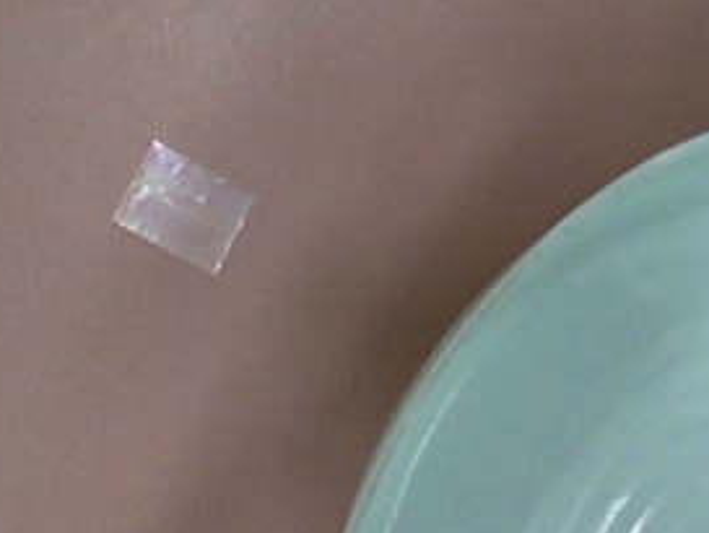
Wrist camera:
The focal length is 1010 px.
The small pale scrap @ (183,204) is at a depth of 25.5 centimetres.
The surface at (536,409) is at a depth of 16.6 centimetres.
The surface at (351,120) is at a depth of 25.0 centimetres.
The surface at (370,126) is at a depth of 25.0 centimetres.
The surface at (172,110) is at a depth of 25.1 centimetres.
The surface at (27,331) is at a depth of 26.3 centimetres.
